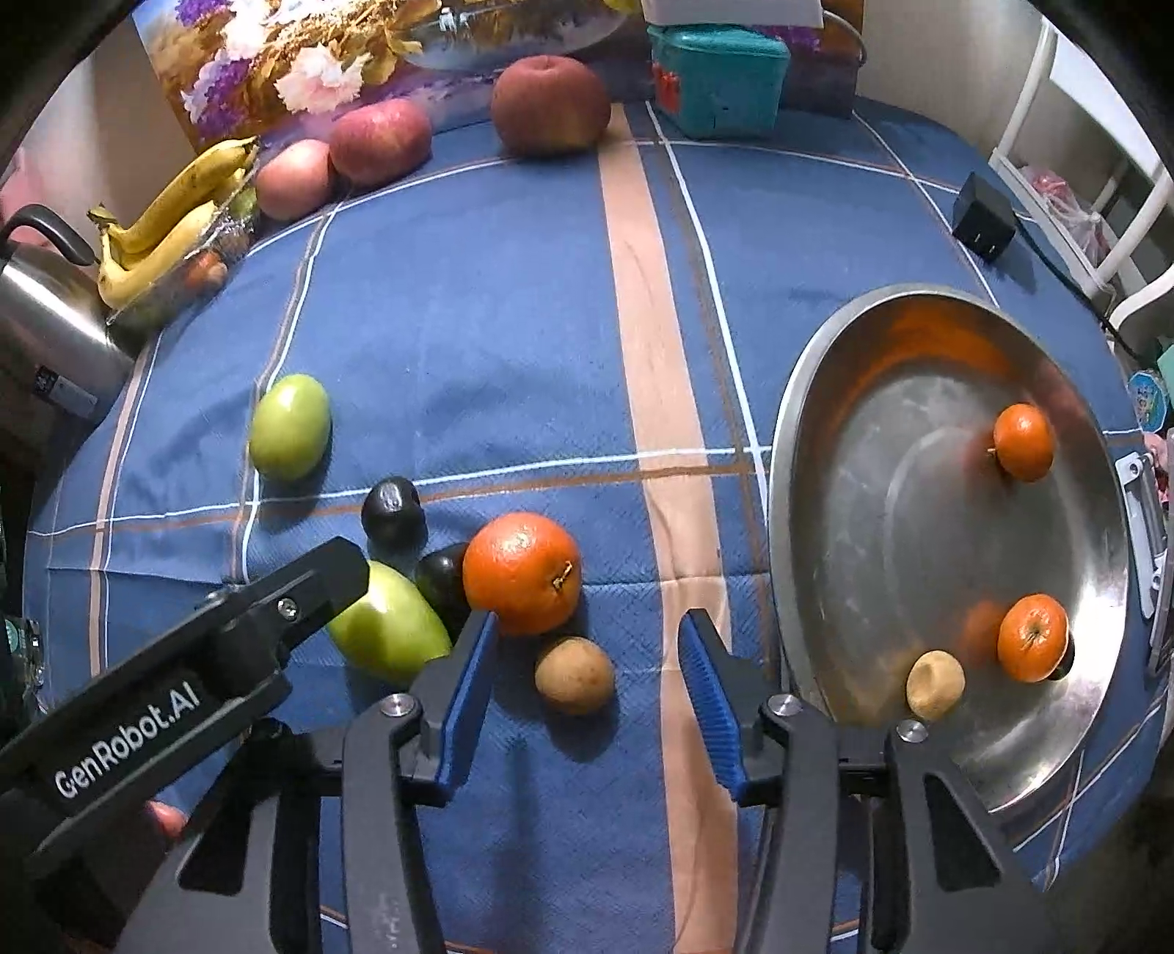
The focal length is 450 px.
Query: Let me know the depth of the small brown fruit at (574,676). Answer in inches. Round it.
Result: Maybe 5 in.
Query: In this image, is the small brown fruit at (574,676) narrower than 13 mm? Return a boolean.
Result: False
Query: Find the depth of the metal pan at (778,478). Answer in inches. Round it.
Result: Looks like 5 in.
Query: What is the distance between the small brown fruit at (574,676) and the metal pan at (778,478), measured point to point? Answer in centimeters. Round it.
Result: That's roughly 9 cm.
